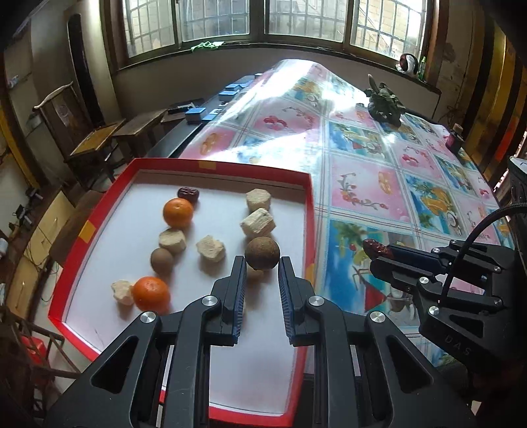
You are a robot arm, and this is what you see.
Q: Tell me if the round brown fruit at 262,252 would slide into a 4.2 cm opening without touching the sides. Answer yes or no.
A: yes
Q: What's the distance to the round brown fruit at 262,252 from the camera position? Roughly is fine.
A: 12 cm
